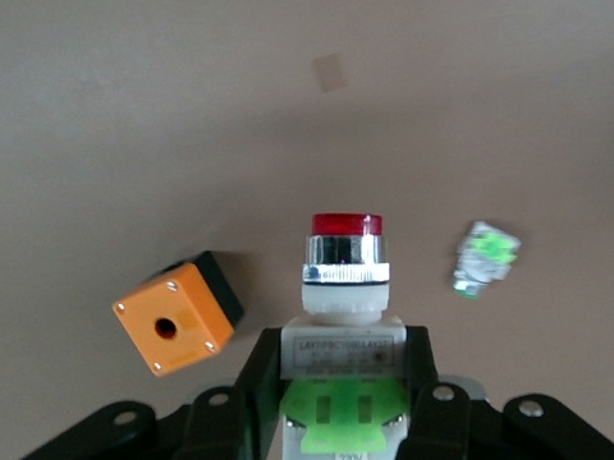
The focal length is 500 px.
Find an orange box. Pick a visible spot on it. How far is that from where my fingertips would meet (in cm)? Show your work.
Where the fingertips would meet: pixel (345, 355), depth: about 16.4 cm
Orange box: pixel (174, 321), depth: about 42.8 cm
Forward = object depth - fingertip depth = 42.8 - 16.4 = 26.4 cm
Right of the fingertips: about -16.5 cm
Down from the fingertips: about 7.1 cm
Total distance = sqrt(forward^2 + right^2 + down^2) = sqrt(26.4^2 + (-16.5)^2 + 7.1^2) = 31.9 cm
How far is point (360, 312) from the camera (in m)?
0.154
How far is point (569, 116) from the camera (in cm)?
40.9
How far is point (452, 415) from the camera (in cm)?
10.9
